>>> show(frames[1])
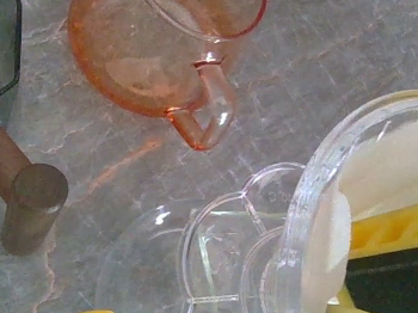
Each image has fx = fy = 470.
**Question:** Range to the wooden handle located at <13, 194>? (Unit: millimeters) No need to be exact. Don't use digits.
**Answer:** one hundred sixty-two millimetres

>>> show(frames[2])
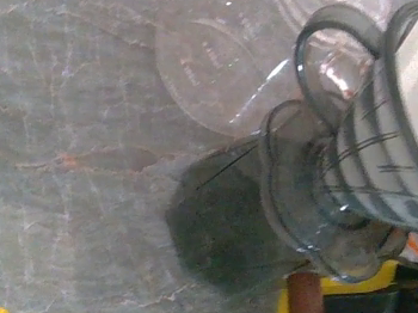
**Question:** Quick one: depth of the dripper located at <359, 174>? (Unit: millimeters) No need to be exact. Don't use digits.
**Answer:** one hundred seventy-six millimetres

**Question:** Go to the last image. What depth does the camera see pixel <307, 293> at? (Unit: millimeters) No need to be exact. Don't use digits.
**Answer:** two hundred twenty millimetres

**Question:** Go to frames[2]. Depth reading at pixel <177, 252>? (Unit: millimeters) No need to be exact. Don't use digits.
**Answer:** two hundred eighty-one millimetres

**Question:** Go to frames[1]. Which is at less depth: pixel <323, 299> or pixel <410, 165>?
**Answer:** pixel <323, 299>

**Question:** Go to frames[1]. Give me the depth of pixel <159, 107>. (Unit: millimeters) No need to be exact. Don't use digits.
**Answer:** two hundred seventy-four millimetres

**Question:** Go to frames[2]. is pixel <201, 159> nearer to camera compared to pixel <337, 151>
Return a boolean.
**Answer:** false

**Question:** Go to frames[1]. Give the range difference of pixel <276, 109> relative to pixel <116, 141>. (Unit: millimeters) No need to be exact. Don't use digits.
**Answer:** sixty millimetres

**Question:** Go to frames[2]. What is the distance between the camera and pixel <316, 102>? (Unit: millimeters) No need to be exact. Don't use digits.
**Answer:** two hundred three millimetres

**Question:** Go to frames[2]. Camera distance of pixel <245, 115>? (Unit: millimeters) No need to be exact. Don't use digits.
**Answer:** three hundred fifty millimetres

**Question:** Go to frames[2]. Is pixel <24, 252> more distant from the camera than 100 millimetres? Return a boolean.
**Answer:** true

